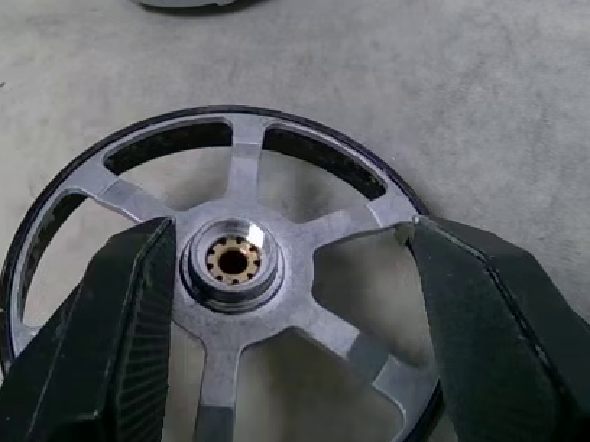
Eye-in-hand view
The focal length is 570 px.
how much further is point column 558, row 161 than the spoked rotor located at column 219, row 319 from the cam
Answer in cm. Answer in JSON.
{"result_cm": 2.9}
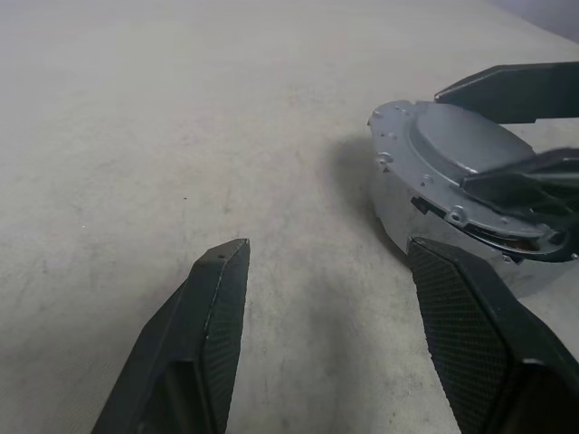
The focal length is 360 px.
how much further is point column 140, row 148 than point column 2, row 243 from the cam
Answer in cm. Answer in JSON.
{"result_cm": 4.4}
